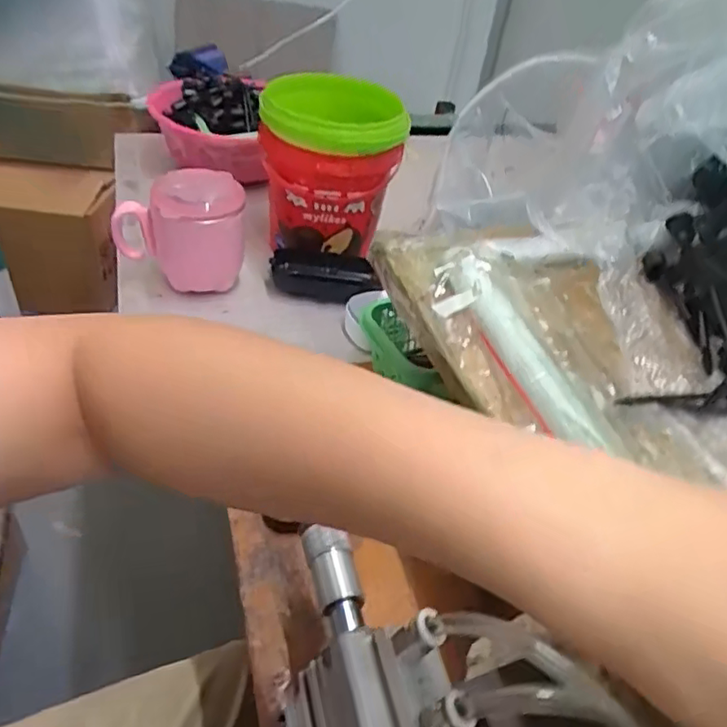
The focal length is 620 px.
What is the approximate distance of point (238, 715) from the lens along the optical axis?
0.464 m

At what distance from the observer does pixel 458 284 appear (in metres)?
0.360

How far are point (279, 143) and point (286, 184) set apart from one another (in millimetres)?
35

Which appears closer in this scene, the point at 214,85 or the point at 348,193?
the point at 348,193

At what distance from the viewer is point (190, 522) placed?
51.35 inches

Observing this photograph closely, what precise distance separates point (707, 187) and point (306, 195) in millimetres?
324

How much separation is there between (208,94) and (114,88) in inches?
36.56

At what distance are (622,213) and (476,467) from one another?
29.3cm

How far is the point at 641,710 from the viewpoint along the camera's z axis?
0.205 m

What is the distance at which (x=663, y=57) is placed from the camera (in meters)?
0.326

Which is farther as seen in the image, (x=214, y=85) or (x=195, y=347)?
(x=214, y=85)

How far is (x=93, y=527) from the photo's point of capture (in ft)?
4.134

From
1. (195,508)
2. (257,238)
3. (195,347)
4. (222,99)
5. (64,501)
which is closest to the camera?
(195,347)

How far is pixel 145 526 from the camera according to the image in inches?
50.67

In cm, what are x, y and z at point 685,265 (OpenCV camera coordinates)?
(20.3, -6.2, 38.9)

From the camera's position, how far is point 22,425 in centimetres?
20.9

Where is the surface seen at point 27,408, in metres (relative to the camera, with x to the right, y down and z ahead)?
(-0.114, 0.015, 0.209)

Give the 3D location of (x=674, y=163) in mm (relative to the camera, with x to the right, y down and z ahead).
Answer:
(236, -152, 466)

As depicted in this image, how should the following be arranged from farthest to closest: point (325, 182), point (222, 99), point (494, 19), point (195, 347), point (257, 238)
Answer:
point (494, 19)
point (222, 99)
point (257, 238)
point (325, 182)
point (195, 347)

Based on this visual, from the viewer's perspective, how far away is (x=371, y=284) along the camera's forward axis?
589 mm

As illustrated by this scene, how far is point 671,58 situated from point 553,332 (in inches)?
6.17

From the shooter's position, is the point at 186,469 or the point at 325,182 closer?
the point at 186,469

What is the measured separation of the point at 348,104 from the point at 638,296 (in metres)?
0.381
